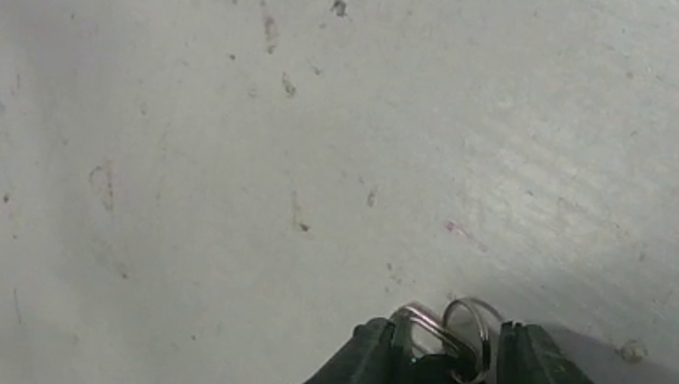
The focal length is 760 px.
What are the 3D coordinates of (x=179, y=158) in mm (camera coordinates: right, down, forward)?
(-40, -8, 206)

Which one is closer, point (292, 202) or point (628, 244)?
point (628, 244)

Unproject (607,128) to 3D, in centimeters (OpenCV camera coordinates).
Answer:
(4.9, -1.2, 13.4)

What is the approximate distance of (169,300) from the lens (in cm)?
21.5

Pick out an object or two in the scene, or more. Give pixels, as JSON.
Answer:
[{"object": "small split rings", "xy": [453, 320]}]

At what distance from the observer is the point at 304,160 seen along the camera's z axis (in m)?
0.180

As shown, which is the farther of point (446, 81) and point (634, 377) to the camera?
point (446, 81)

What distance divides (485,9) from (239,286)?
9.4 centimetres

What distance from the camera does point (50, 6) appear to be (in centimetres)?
23.4

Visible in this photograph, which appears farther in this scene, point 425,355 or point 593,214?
point 425,355

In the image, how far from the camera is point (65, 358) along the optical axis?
249mm

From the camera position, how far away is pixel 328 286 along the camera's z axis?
7.06 inches

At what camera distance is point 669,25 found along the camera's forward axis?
0.126 meters

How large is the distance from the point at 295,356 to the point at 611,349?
8.1cm

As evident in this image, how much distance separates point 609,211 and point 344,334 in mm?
71

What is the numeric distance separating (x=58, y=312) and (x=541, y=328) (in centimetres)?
16.5

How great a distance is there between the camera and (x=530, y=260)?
0.146m

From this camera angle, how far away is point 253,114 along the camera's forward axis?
189mm
